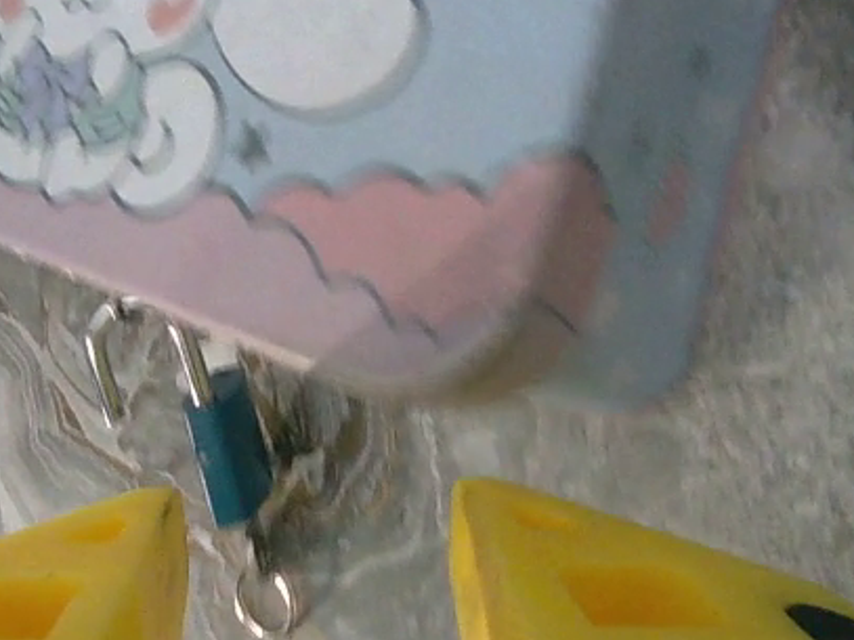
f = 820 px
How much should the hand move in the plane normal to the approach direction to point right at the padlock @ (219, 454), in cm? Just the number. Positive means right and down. (-1.9, 3.9)
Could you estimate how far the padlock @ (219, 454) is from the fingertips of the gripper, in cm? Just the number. 6.8
